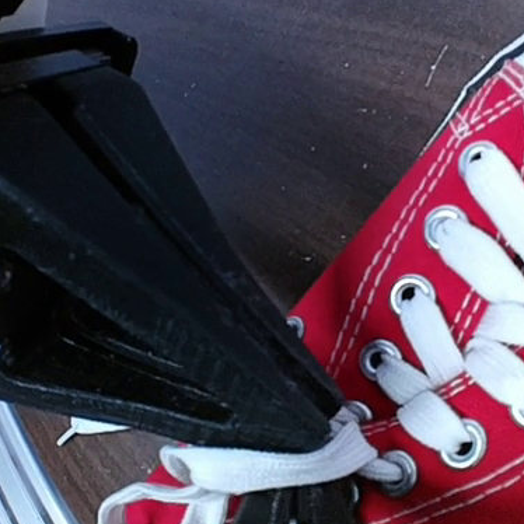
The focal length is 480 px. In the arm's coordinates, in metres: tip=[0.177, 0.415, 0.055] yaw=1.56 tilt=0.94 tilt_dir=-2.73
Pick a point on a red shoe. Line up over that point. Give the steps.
Red shoe: pixel (513, 332)
Going straight down, the gripper lands at: (365, 454)
Offset right in the picture ≈ 0.048 m
Offset up in the picture ≈ 0.026 m
Picture right, in the arm's axes = (cos(yaw), sin(yaw)) = (cos(1.56), sin(1.56)) = (0.011, 1.000)
Picture up, in the arm's axes = (-sin(yaw), cos(yaw)) = (-1.000, 0.011)
Move = offset right × picture right + offset up × picture up = 0.048 × (0.011, 1.000) + 0.026 × (-1.000, 0.011) = (-0.025, 0.048) m
Goal = tip + move = (0.177, 0.415) + (-0.025, 0.048) = (0.152, 0.463) m
Distance to move = √((-0.025)² + 0.048²) = 0.054 m
Lined up before the move (within 0.02 m)? 0.054 ≥ 0.02, so no
